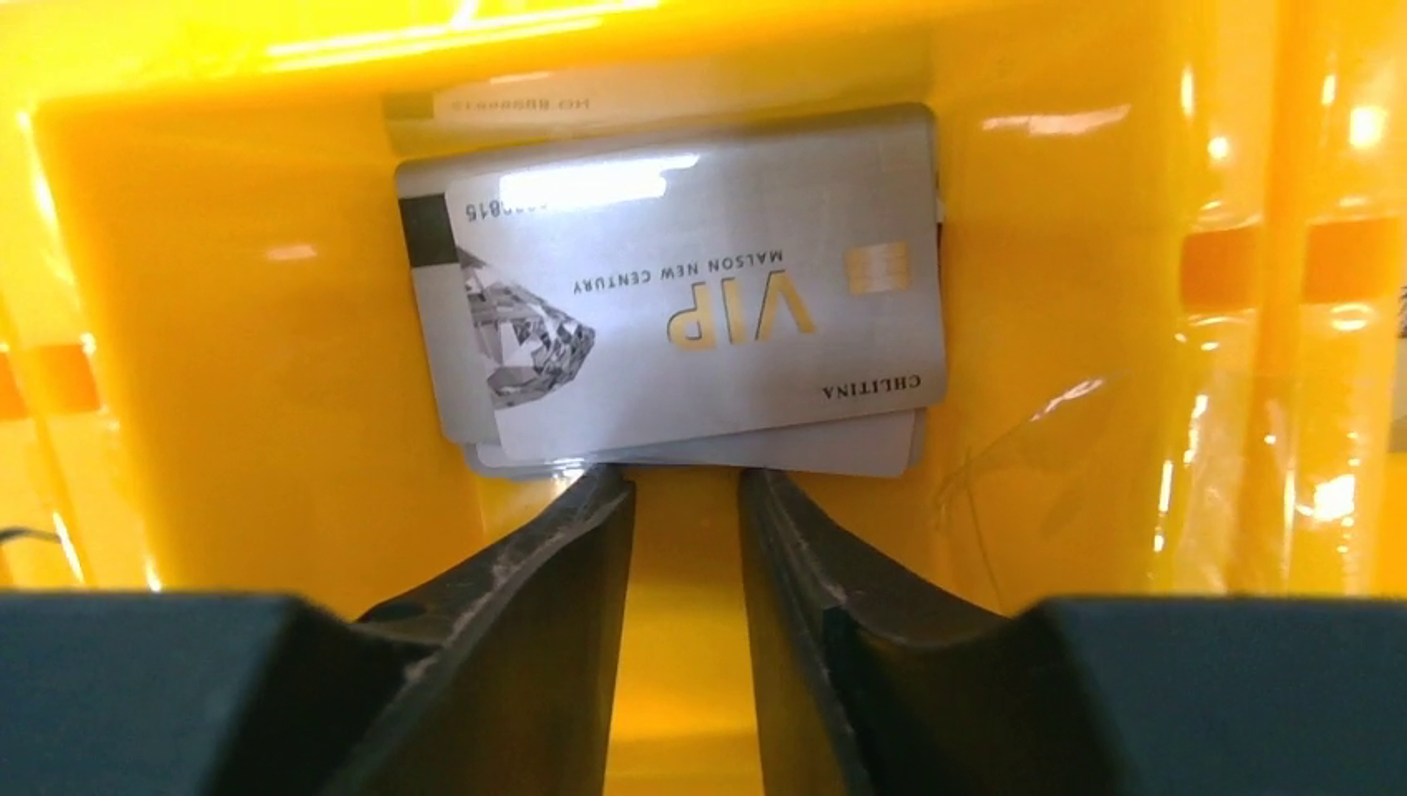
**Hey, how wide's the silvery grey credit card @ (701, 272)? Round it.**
It measures about 2 in.

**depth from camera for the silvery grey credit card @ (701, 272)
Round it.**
About 5 in from the camera.

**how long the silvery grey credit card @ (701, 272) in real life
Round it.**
close to 4 in

